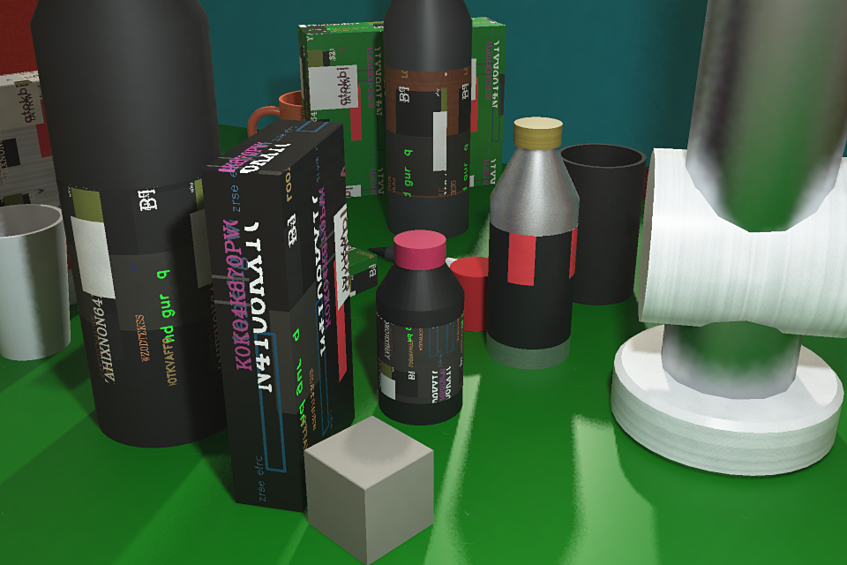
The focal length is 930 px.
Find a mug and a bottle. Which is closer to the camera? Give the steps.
Mug: pixel (605, 219), depth ~ 67.6 cm
Bottle: pixel (532, 252), depth ~ 58.0 cm
Comparison: 58.0 < 67.6
Closer to the camera: bottle
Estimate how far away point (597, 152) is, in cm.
72.0
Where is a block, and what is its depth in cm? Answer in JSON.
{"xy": [370, 488], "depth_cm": 42.4}
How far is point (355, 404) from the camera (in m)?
0.574
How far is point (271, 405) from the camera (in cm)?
45.4
